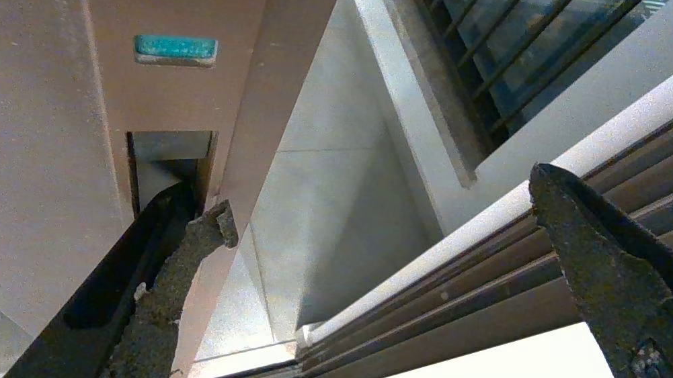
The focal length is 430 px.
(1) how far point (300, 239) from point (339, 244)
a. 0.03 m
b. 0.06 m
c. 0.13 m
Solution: c.
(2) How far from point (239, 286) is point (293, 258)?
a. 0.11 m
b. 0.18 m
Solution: b.
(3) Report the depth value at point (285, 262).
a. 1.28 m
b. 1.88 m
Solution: a.
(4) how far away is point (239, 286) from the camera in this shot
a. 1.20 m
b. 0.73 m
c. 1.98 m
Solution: a.
